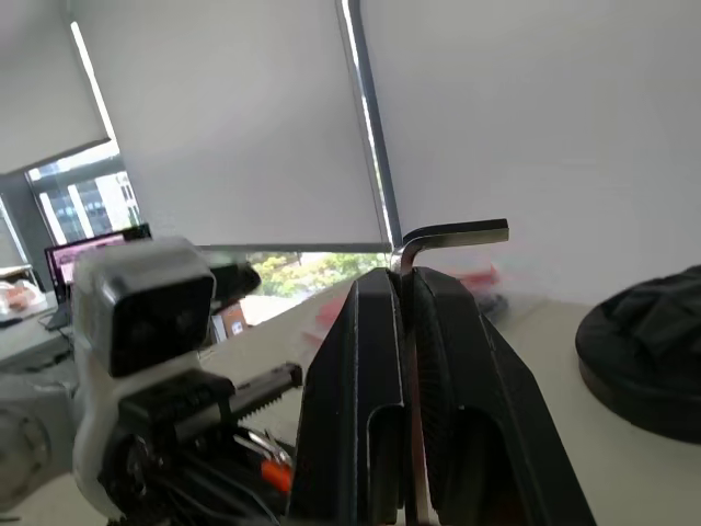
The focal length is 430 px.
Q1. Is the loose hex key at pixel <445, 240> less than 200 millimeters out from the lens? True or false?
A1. True

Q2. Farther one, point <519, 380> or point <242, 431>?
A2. Point <242, 431>

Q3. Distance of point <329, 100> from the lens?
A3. 930 millimeters

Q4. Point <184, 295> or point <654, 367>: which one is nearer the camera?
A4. Point <184, 295>

